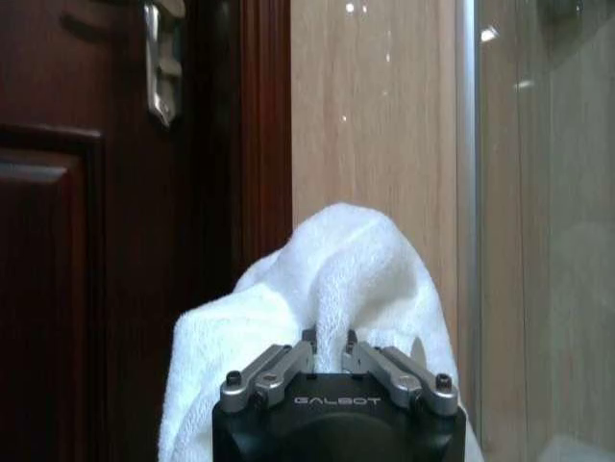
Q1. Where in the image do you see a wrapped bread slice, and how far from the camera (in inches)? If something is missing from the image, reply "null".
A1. null

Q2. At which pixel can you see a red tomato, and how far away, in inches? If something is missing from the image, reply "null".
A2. null

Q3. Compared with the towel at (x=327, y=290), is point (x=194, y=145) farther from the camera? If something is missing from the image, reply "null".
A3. yes

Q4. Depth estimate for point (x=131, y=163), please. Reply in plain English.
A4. The image puts point (x=131, y=163) at a depth of 15.3 inches.

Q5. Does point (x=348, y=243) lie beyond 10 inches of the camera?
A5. no

